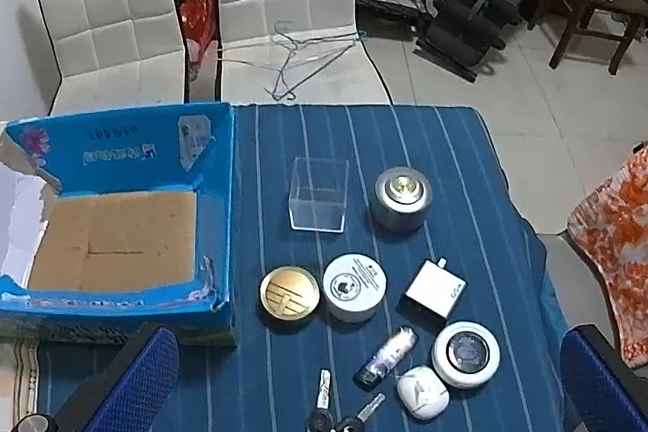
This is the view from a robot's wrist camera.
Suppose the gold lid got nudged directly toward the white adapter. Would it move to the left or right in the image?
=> Right.
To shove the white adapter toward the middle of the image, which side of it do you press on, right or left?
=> Right.
